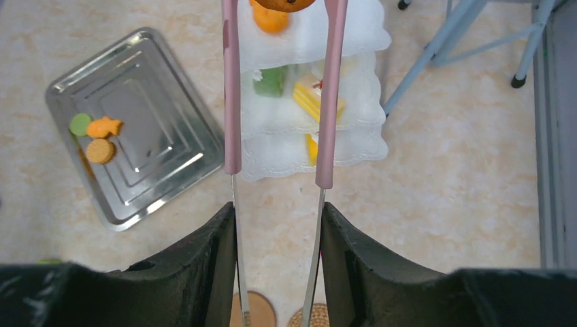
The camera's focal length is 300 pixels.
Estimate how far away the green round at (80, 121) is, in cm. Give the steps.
True size: about 4.4 cm
Edge pixels: (75, 134), (84, 113)
Size in the image = sqrt((84 - 75)^2 + (134 - 113)^2) = 23 px
Depth = focal length * true size / size in the image = 300 * 4.4 / 23 = 57.4 cm
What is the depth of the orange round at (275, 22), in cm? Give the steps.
True size: about 3.5 cm
Edge pixels: (253, 14), (288, 27)
Size in the image = sqrt((288 - 253)^2 + (27 - 14)^2) = 37 px
Depth = focal length * true size / size in the image = 300 * 3.5 / 37 = 28.4 cm
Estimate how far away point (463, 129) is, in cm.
49.9
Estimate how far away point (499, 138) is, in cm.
49.0
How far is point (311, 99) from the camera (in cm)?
36.2
